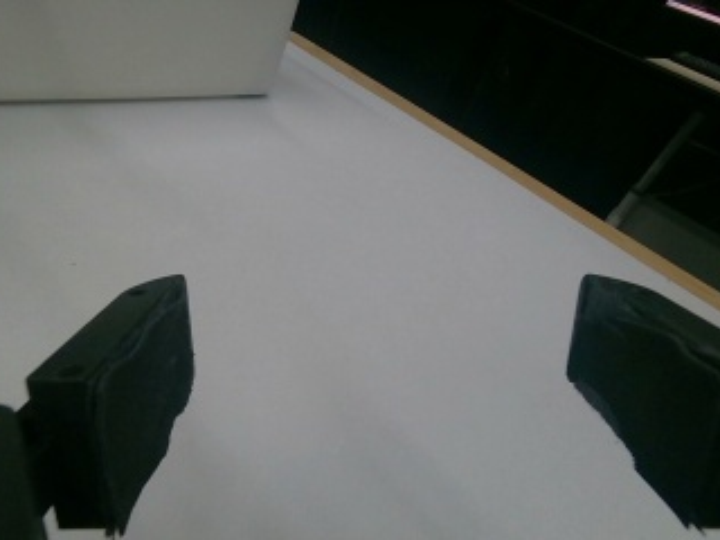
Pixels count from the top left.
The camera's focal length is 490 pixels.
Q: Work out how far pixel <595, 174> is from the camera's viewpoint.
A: Around 73.6 inches
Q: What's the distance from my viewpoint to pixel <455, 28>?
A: Around 57.1 inches
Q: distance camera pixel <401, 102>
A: Around 24.5 inches
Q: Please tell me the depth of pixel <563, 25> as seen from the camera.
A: Around 41.4 inches
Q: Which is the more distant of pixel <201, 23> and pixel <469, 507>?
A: Pixel <201, 23>
